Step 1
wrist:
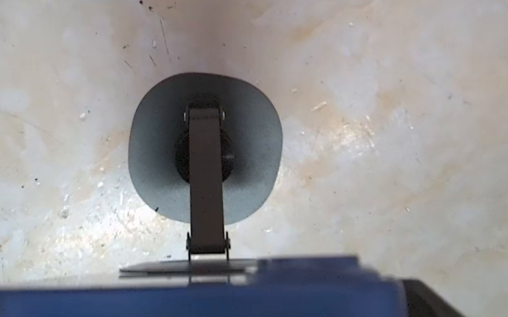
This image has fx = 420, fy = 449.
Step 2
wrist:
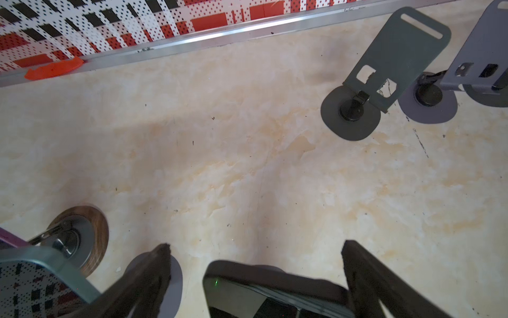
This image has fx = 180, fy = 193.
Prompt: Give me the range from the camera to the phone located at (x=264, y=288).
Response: 0.077 metres

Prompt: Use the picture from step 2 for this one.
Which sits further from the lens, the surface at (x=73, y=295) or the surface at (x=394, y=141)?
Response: the surface at (x=394, y=141)

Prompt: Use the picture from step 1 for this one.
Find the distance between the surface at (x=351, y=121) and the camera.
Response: 0.235 metres

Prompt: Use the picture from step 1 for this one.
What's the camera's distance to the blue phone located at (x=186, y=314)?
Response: 0.066 metres

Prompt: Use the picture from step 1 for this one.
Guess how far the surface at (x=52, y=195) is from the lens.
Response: 0.229 metres

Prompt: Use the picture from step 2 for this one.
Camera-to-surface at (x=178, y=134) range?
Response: 0.282 metres

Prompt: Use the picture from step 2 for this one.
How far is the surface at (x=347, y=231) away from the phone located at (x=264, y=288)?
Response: 0.197 metres

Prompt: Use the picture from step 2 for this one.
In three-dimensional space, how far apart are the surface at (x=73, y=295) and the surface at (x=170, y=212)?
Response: 0.141 metres

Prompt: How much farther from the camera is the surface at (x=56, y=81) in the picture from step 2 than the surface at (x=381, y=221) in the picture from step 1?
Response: 0.062 metres

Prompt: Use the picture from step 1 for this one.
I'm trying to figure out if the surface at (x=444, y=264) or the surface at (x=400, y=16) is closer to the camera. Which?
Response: the surface at (x=400, y=16)

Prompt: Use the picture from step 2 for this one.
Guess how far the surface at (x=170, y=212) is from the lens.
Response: 0.253 metres

